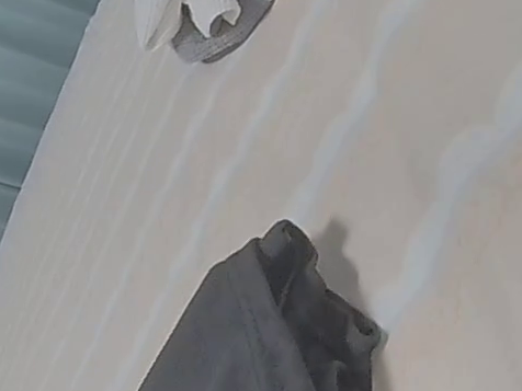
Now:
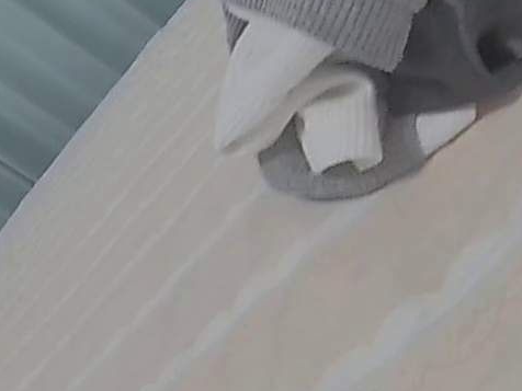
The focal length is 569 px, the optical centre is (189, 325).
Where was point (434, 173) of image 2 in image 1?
[277, 10]
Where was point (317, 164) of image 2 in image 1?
[205, 28]
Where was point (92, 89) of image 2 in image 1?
[47, 85]
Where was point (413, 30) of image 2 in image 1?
out of view
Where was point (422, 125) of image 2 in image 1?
out of view
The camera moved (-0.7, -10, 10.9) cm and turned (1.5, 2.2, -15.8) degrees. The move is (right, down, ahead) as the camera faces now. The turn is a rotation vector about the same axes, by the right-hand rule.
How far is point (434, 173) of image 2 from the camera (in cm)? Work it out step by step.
In image 1: (277, 10)
Lens distortion: too large to triangulate
Depth by eye: about 20.2 cm
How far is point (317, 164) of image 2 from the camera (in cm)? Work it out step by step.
In image 1: (205, 28)
Lens distortion: too large to triangulate
Depth by eye: about 22.8 cm
